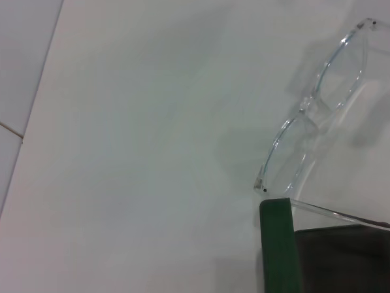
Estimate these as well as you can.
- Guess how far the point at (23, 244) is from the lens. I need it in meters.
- 0.385 m.
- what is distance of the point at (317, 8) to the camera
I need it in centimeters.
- 37.2 cm.
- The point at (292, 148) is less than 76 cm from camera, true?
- Yes.
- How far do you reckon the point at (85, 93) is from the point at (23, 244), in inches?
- 7.0 in.
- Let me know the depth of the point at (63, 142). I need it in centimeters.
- 43.4 cm.
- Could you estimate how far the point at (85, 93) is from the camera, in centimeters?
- 45.9 cm.
